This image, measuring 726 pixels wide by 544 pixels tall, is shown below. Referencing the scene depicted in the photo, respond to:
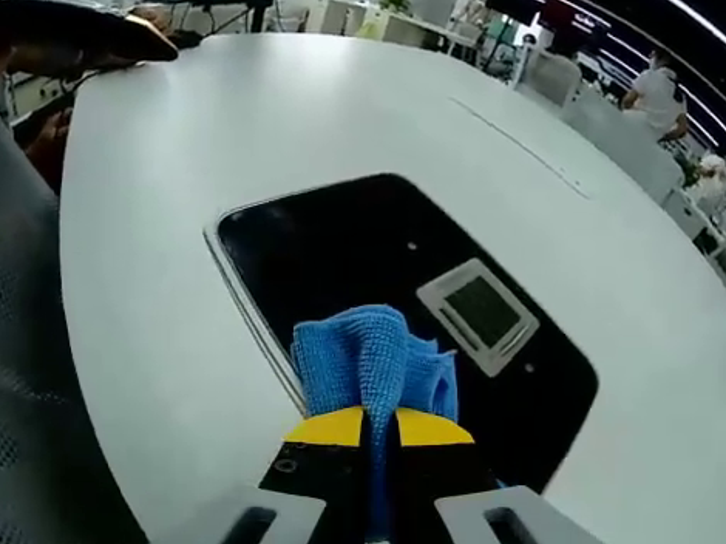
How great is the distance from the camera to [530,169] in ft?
1.269

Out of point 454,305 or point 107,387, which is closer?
point 107,387

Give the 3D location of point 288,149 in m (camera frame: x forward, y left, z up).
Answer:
(0.252, 0.062, 0.102)

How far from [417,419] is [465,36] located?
4.407 meters

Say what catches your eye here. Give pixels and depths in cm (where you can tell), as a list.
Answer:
- blue cleaning cloth (369, 360): 11.5 cm
- dark rectangular mirror (374, 275)

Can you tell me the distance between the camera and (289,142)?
0.259 m

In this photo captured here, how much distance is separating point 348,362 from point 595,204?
47.4 cm

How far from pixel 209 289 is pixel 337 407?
0.087 metres

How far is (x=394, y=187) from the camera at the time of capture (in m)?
0.246

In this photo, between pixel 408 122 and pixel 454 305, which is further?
pixel 408 122

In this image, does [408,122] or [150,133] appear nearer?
[150,133]

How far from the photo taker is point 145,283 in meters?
0.142

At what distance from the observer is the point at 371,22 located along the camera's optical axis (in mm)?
2855

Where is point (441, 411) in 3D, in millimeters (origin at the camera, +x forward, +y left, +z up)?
(118, -31, -55)

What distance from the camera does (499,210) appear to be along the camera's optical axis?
10.89 inches

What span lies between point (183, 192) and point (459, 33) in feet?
14.309

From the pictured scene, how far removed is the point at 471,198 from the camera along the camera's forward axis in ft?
0.907

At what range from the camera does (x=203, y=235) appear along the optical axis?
0.564 feet
